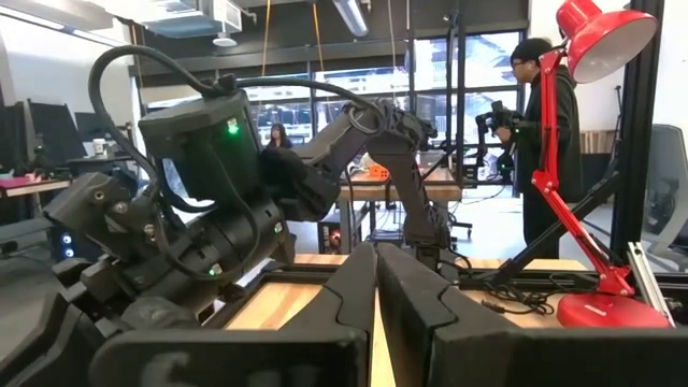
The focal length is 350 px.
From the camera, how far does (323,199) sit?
30.6cm

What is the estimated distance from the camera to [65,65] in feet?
14.22

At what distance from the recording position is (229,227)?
0.25 m

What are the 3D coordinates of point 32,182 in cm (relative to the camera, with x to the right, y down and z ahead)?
(-273.1, -12.8, 300.2)

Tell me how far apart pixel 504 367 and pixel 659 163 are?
103.34 inches

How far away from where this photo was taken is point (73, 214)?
0.607 ft

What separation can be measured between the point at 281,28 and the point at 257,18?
35.2 centimetres

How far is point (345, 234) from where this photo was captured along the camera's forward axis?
2110mm

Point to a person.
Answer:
[532,140]

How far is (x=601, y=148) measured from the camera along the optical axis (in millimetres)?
3952

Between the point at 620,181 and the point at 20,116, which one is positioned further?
the point at 20,116

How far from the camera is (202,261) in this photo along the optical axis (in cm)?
22.8

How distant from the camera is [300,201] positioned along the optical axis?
0.969 feet

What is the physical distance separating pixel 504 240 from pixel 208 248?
11.939 feet

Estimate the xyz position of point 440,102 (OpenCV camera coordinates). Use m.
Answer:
(1.230, -1.231, 4.539)

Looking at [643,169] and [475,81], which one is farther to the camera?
[475,81]

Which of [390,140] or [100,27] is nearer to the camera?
[390,140]

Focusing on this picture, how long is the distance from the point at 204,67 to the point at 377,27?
2.54 metres
